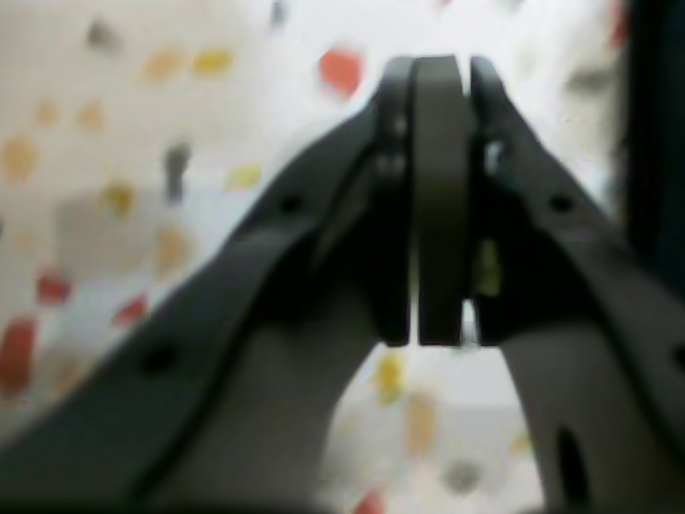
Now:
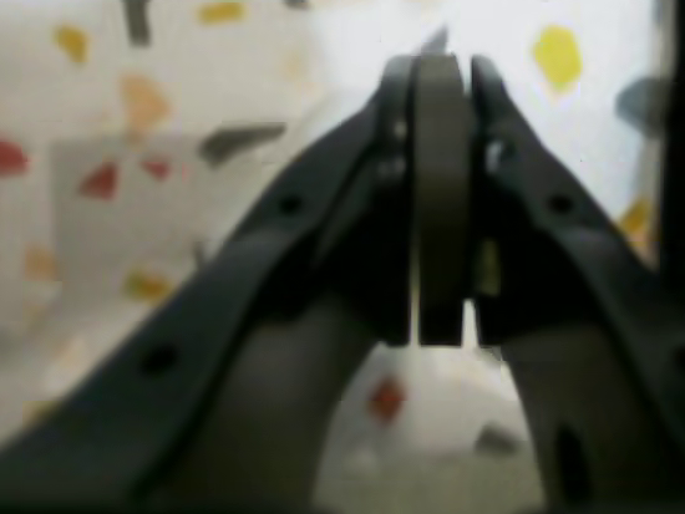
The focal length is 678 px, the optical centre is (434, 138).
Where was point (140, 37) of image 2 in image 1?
[174, 197]
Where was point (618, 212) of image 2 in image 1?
hidden
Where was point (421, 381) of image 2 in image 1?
[396, 504]
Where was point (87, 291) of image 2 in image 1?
hidden
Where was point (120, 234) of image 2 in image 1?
hidden
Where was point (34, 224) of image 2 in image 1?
[72, 348]
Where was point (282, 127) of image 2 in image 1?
hidden
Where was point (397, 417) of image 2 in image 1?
out of view
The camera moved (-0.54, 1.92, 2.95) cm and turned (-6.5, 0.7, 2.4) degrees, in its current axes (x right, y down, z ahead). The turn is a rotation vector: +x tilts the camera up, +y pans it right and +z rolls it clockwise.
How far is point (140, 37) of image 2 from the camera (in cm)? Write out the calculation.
Same point in image 1: (174, 197)
Lens distortion: small
Corrected for the turn = (174, 197) rotated by (6.5, -0.7, -2.4) degrees = (167, 131)
Parallax in y = 131 − 37 = 94 px
Pixels from centre = 131 − 138 = -7 px
Depth = (focal length × move down − pixels from centre × move ahead) / parallax = (678 × 1.92 − (-7) × 2.95) / 94 = (1301.76 − (-20.65)) / 94 = 1322.41 / 94 = 14.1 cm
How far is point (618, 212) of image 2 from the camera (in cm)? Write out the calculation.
Same point in image 1: hidden, so can't triangulate
Depth ≈ 15.2 cm
